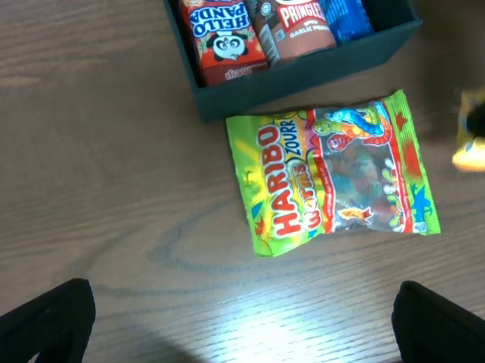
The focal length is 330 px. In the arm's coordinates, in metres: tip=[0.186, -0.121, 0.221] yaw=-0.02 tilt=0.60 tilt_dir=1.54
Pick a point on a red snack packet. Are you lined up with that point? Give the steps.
Red snack packet: at (230, 55)
Going straight down, the gripper lands at: (239, 248)
Error right in the image ≈ -0.008 m
Error up in the image ≈ 0.175 m
Image right, in the arm's axes = (cos(yaw), sin(yaw)) = (cos(-0.02), sin(-0.02)) = (1.000, -0.020)
Image up, in the arm's axes = (-sin(yaw), cos(yaw)) = (0.020, 1.000)
Move = error right × image right + error up × image up = -0.008 × (1.000, -0.020) + 0.175 × (0.020, 1.000) = (-0.005, 0.175) m
Goal = tip + move = (0.186, -0.121) + (-0.005, 0.175) = (0.181, 0.054) m
Distance to move = √((-0.005)² + 0.175²) = 0.175 m
Lined up (within 0.02 m)? 0.175 ≥ 0.02, so no
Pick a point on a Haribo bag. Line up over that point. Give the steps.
Haribo bag: at (331, 175)
Going straight down, the gripper lands at: (239, 248)
Error right in the image ≈ 0.084 m
Error up in the image ≈ 0.068 m
Image right, in the arm's axes = (cos(yaw), sin(yaw)) = (cos(-0.02), sin(-0.02)) = (1.000, -0.020)
Image up, in the arm's axes = (-sin(yaw), cos(yaw)) = (0.020, 1.000)
Move = error right × image right + error up × image up = 0.084 × (1.000, -0.020) + 0.068 × (0.020, 1.000) = (0.085, 0.066) m
Goal = tip + move = (0.186, -0.121) + (0.085, 0.066) = (0.271, -0.055) m
Distance to move = √(0.085² + 0.066²) = 0.108 m
Lined up before the move (within 0.02 m)? 0.108 ≥ 0.02, so no
